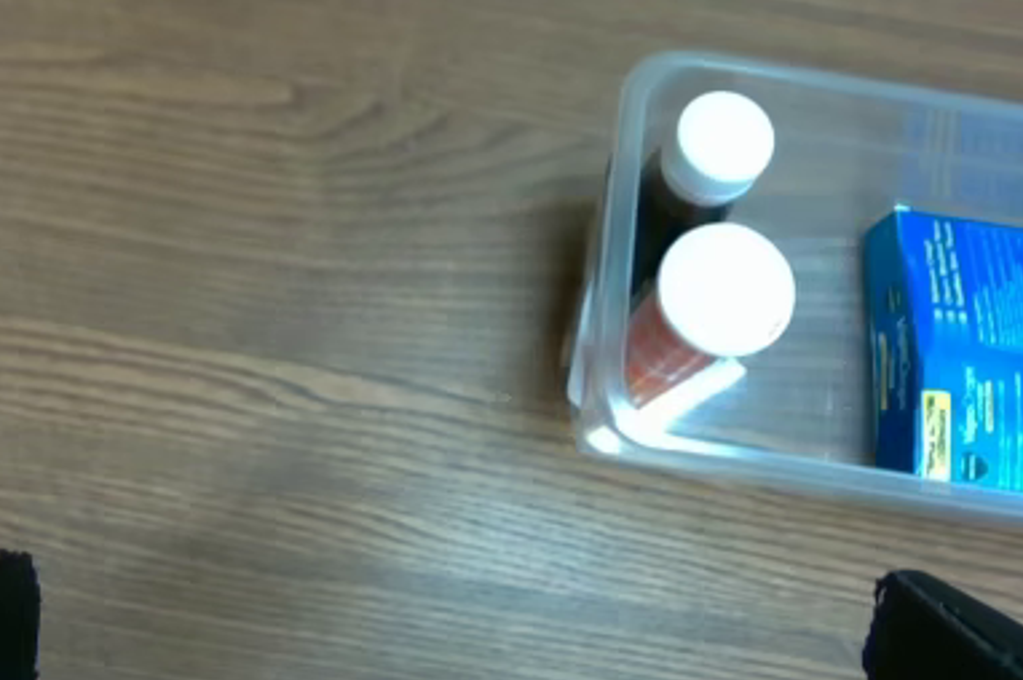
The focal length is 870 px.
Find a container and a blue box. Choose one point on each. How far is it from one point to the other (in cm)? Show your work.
Container: at (885, 145), depth ≈ 31.7 cm
Blue box: at (978, 400), depth ≈ 31.8 cm
Offset across the image ≈ 10.0 cm
Depth offset = 31.8 - 31.7 = 0.1 cm
Total distance = √(offset across the image² + depth offset²) = √(10.0² + 0.1²) = 10.0 cm
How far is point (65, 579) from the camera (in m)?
0.315
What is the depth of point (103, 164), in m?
0.365
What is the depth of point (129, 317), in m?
0.346
